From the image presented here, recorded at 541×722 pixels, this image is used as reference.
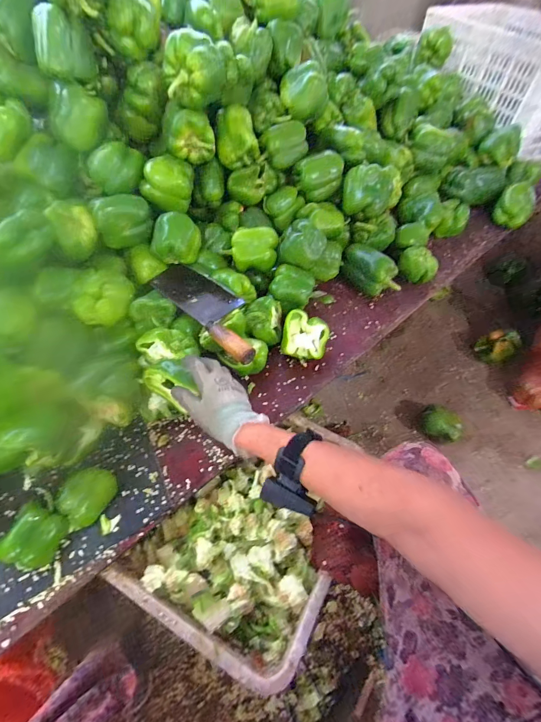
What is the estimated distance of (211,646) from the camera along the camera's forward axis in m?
0.431

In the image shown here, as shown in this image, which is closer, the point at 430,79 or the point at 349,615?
the point at 349,615

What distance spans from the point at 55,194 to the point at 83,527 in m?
0.593

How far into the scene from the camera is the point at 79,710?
394 mm

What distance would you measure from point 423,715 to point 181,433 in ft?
1.493

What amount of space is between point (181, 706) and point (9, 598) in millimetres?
396

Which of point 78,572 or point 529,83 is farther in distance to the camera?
point 529,83

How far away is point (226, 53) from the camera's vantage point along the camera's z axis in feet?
1.944

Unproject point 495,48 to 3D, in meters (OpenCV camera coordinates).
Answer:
(0.704, -0.975, 1.030)

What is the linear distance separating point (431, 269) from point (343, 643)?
2.619 feet

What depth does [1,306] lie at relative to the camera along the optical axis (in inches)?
20.74

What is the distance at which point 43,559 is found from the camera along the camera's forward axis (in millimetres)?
469

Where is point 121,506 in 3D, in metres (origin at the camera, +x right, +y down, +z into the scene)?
(-0.231, 0.225, 0.511)

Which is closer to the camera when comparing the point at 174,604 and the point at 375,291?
the point at 174,604

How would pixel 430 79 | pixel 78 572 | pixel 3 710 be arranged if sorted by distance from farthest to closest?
pixel 430 79, pixel 3 710, pixel 78 572

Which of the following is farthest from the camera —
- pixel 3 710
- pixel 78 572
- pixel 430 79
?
pixel 430 79

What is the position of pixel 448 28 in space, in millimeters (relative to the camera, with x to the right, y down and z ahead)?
(590, -1104, 1096)

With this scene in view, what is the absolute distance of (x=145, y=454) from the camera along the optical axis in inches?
21.96

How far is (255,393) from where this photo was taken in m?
0.620

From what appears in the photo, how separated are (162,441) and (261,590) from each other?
280 mm

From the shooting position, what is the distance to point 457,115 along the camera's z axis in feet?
3.339

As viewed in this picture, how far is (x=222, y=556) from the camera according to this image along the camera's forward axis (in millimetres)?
514

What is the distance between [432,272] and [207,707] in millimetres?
977
